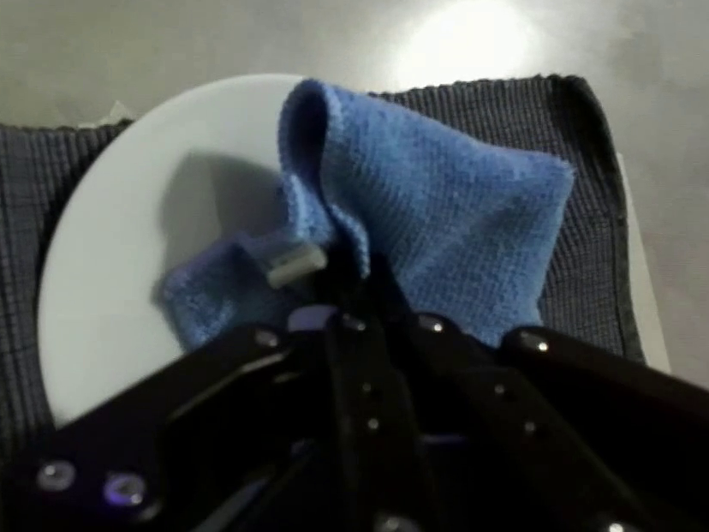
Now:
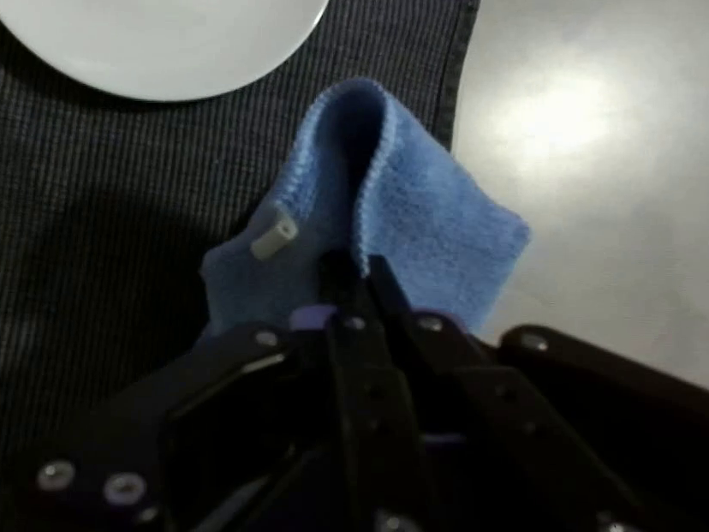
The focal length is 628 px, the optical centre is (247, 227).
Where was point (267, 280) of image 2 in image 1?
moved
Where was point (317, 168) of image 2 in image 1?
moved
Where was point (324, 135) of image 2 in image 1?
moved
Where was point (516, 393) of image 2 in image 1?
on the gripper
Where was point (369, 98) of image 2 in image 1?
moved
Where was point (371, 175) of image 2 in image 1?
moved
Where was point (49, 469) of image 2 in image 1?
on the gripper
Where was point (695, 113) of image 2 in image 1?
out of view
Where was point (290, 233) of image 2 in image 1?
moved
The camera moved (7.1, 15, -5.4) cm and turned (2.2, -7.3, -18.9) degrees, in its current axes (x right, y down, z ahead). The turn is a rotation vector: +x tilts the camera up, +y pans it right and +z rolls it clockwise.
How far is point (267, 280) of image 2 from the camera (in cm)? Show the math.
In image 1: it moved, so can't triangulate
Depth ~ 17.1 cm
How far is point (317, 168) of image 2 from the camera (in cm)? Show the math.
In image 1: it moved, so can't triangulate
Depth ~ 16.1 cm
